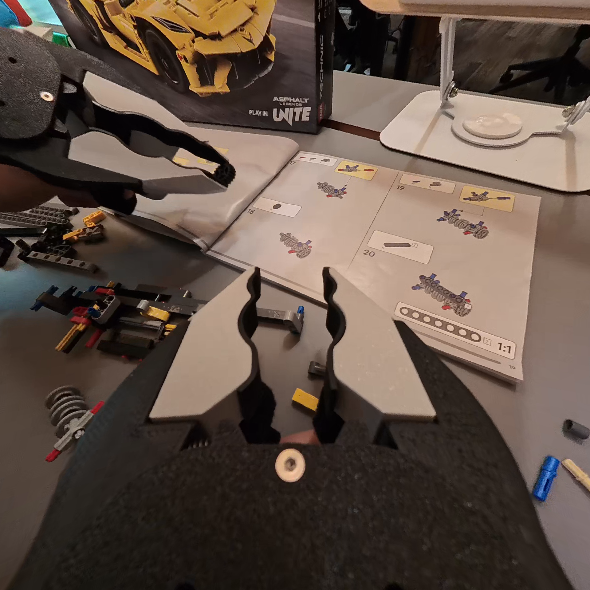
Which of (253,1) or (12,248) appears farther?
(12,248)

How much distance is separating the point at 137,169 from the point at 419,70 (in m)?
2.340

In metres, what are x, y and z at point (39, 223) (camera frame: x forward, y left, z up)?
(0.291, 0.301, 0.084)

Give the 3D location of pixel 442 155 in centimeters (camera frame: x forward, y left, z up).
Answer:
(28.8, -17.1, 16.2)

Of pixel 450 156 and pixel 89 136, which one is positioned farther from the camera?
pixel 450 156

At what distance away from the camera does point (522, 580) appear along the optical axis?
0.037 meters

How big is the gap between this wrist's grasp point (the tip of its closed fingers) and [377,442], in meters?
0.104

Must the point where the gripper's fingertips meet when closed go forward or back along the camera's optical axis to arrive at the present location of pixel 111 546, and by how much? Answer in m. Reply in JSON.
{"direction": "back", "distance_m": 0.112}

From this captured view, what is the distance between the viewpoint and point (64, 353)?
0.675 feet

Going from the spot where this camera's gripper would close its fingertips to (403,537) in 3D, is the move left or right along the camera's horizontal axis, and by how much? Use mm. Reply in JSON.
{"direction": "right", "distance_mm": 19}

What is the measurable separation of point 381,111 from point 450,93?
3.35 inches

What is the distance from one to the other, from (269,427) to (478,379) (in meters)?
0.142

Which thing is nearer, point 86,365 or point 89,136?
point 89,136

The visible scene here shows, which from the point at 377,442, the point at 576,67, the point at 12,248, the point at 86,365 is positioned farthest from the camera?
the point at 576,67

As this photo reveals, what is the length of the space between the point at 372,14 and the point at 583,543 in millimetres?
2108

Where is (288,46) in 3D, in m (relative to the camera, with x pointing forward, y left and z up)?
(0.278, 0.007, 0.279)

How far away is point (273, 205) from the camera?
271 millimetres

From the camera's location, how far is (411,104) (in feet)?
1.165

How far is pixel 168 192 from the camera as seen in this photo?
0.192 metres

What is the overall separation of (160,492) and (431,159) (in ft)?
1.197

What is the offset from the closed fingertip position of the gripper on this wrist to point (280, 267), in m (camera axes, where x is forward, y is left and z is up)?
(0.072, 0.012, 0.010)

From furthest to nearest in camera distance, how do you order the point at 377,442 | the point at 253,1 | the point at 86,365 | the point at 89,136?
the point at 253,1
the point at 86,365
the point at 89,136
the point at 377,442

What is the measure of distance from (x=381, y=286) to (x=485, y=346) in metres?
0.081

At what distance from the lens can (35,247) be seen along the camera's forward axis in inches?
10.59

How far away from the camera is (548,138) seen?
283 millimetres

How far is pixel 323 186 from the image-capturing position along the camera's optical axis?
277 millimetres

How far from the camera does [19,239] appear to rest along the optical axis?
27.6 centimetres
